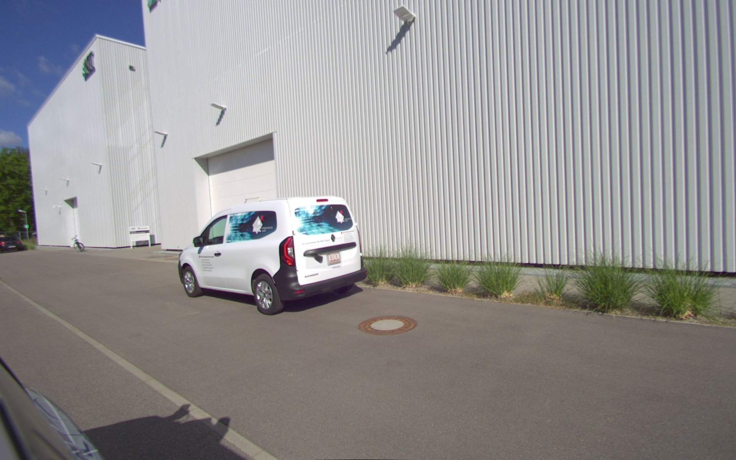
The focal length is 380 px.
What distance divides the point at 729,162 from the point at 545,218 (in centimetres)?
277

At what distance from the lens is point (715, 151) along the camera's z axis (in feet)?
19.5

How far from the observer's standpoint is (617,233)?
6.89 m

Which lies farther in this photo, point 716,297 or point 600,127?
point 600,127

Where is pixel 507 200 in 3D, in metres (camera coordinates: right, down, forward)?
(3.10, -0.59, 8.17)

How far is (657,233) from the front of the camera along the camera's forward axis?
648 cm

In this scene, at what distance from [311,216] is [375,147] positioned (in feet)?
16.8

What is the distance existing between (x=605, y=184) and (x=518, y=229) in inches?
69.5

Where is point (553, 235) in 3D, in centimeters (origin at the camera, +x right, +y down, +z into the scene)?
(378, 13, 756)

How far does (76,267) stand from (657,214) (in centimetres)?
2010

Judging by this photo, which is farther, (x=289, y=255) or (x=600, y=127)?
(x=600, y=127)

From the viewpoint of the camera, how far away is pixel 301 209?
5.82 m

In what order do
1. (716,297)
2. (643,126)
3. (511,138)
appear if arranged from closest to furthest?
(716,297) < (643,126) < (511,138)

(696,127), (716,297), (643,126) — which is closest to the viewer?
(716,297)

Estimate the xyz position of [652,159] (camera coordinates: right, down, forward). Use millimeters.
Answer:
(4939, -1151, 6507)

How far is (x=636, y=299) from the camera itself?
4785 millimetres

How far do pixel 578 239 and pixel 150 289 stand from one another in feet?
31.3

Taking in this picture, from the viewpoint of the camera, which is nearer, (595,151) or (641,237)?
(641,237)

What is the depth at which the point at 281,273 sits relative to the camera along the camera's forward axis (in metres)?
5.64

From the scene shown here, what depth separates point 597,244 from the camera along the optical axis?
7079mm

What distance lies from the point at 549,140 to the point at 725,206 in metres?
2.86

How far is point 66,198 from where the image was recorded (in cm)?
3566

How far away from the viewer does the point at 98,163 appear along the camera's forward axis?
91.5 ft
